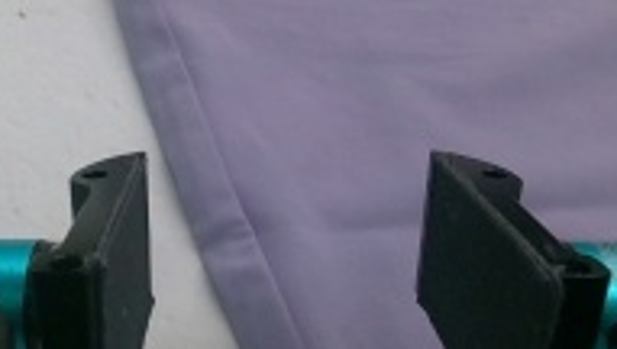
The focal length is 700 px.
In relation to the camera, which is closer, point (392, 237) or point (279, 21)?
point (392, 237)

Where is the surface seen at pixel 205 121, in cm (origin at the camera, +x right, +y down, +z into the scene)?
(-2.5, -1.3, 16.9)

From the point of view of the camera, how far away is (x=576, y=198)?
0.183 metres

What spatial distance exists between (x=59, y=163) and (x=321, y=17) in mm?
94

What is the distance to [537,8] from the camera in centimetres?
24.2

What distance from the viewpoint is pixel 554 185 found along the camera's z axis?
185 millimetres

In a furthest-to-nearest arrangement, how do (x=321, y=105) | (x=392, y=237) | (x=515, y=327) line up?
(x=321, y=105)
(x=392, y=237)
(x=515, y=327)

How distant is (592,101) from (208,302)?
0.444ft

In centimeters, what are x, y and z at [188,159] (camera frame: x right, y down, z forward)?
(-2.8, -0.3, 15.9)

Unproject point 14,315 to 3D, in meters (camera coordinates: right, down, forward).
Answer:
(-0.033, 0.015, 0.074)

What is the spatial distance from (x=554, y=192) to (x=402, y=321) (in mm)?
62

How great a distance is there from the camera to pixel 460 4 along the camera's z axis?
0.232 metres

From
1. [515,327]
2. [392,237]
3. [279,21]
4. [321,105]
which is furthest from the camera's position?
[279,21]

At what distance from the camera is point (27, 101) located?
15.8cm

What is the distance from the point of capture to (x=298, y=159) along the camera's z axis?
0.550 ft

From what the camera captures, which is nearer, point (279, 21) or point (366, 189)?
point (366, 189)

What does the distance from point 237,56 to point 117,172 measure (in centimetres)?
9.7

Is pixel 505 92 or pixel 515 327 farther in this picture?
pixel 505 92

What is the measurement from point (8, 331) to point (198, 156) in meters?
0.095

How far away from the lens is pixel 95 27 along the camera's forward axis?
0.182 m

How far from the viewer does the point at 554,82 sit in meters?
0.215

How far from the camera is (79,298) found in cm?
7.2

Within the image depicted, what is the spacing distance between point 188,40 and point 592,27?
0.445 ft
